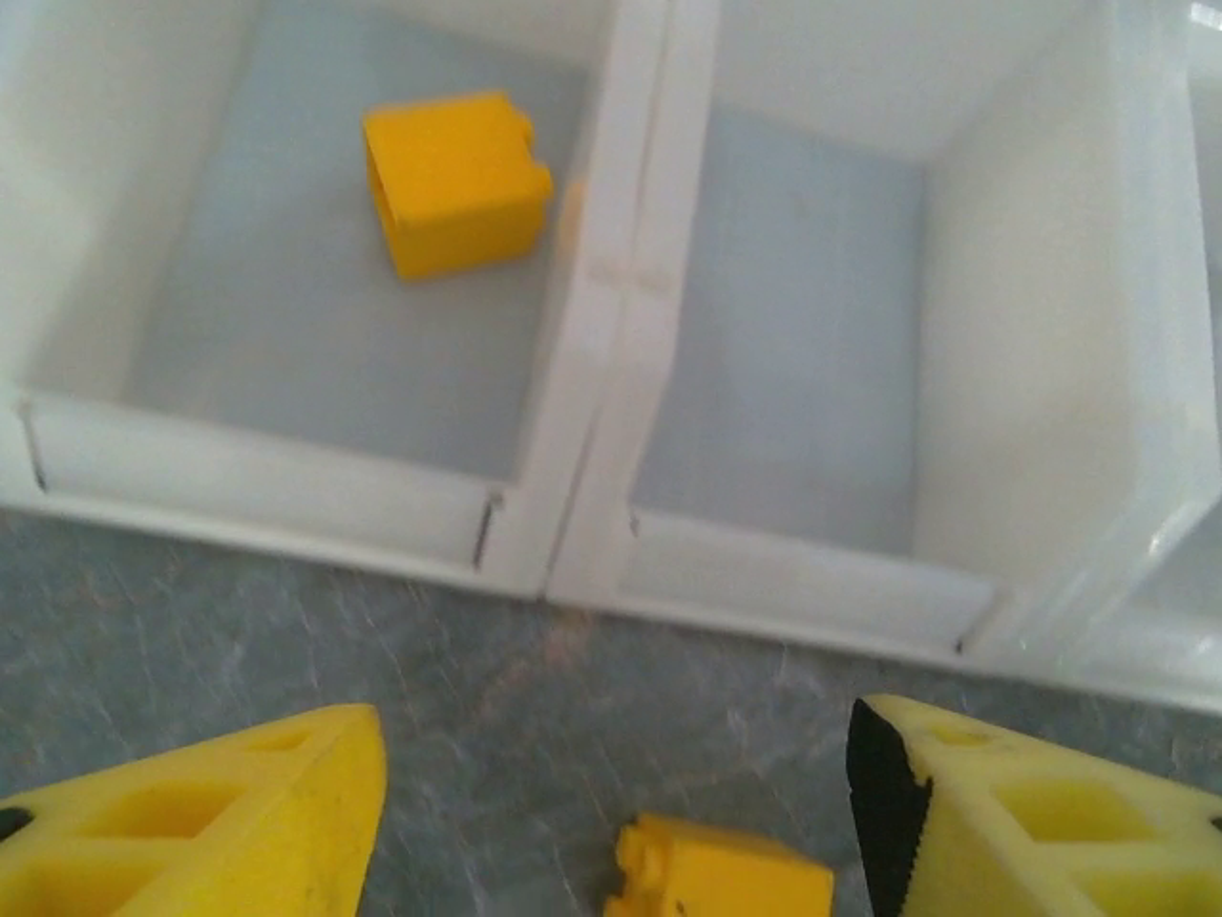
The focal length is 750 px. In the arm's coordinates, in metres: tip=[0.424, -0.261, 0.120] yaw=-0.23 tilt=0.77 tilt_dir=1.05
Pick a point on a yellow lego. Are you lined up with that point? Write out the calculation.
Yellow lego: at (461, 190)
Going straight down, the gripper lands at: (508, 705)
Gap right in the image ≈ -0.020 m
Gap up in the image ≈ 0.124 m
Image right, in the arm's axes = (cos(yaw), sin(yaw)) = (cos(-0.23), sin(-0.23)) = (0.974, -0.228)
Image up, in the arm's axes = (-sin(yaw), cos(yaw)) = (0.228, 0.974)
Move = gap right * image right + gap up * image up = -0.020 * (0.974, -0.228) + 0.124 * (0.228, 0.974) = (0.009, 0.125) m
Target = tip + move = (0.424, -0.261) + (0.009, 0.125) = (0.433, -0.136) m
Length of the move = sqrt(0.009^2 + 0.125^2) = 0.125 m
Lined up (within 0.02 m)? 0.125 >= 0.02, so no
